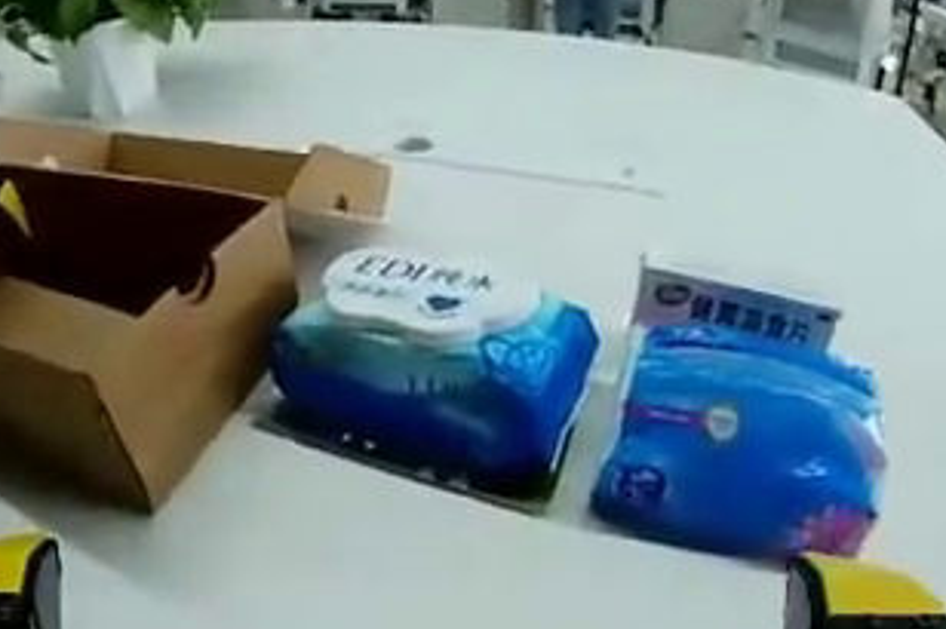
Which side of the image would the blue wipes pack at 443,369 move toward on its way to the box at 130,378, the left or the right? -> left
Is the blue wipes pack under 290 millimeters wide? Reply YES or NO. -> YES
